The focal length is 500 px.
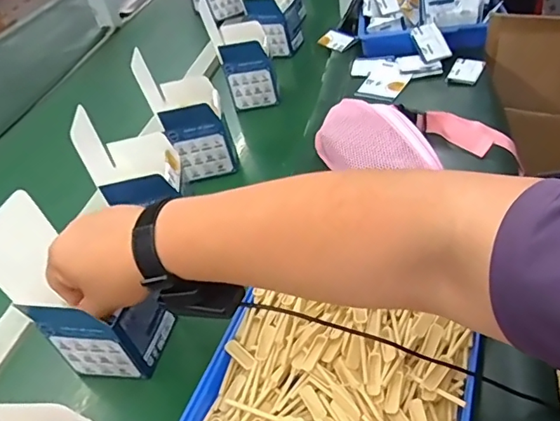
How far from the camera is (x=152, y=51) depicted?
1.333 meters

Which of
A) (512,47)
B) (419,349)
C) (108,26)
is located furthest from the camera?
(108,26)

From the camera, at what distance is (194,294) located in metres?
0.400

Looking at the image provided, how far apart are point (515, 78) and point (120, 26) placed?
36.55 inches

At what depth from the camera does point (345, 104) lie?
0.751m

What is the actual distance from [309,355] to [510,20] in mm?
713

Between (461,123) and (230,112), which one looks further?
(230,112)

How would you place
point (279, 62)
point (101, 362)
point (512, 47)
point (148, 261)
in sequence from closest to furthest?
1. point (148, 261)
2. point (101, 362)
3. point (512, 47)
4. point (279, 62)

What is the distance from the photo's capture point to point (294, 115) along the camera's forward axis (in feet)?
3.032

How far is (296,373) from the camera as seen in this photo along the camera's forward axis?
1.498ft

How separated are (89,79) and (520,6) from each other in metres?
1.340

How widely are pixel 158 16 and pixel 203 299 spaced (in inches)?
43.09

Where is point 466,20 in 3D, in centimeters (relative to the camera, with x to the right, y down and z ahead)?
(34.3, -34.8, 88.8)

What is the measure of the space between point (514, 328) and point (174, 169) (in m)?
0.480

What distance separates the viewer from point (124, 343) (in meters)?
0.491

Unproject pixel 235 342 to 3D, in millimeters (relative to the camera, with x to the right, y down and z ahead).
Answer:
(-40, 126, 484)

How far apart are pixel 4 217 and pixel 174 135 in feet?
0.971

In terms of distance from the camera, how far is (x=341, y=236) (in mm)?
307

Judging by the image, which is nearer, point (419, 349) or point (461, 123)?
point (419, 349)

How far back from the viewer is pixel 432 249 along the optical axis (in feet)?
0.913

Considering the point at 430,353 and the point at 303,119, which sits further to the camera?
the point at 303,119

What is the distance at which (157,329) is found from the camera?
536 millimetres

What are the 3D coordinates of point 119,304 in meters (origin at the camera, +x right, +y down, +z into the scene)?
(-0.130, 0.079, 0.435)
